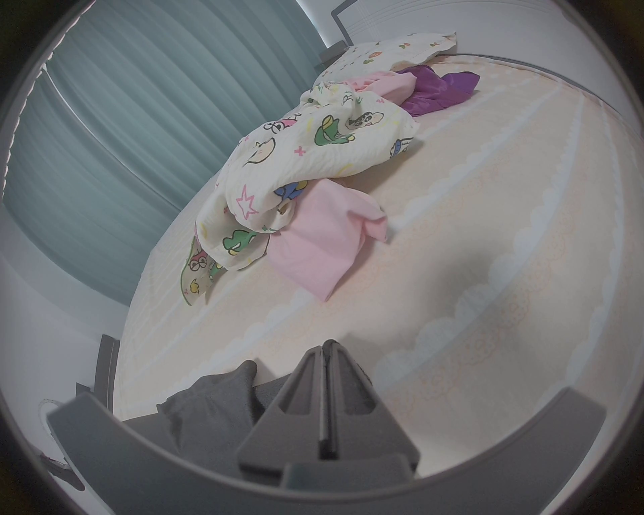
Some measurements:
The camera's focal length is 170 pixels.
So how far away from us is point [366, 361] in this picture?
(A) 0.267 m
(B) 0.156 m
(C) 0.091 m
(C)
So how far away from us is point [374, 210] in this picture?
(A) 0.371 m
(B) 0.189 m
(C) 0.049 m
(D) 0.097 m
(D)
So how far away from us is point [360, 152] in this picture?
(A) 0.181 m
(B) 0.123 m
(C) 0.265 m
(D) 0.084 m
(B)
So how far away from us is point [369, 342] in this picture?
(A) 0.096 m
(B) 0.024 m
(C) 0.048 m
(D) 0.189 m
(A)
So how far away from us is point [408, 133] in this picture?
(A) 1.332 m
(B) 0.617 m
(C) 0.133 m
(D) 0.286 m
(C)
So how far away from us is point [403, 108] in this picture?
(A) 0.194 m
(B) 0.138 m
(A)
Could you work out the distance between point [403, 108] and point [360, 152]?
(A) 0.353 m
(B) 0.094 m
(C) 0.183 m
(C)
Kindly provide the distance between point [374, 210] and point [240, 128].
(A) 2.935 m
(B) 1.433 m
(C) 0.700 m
(B)
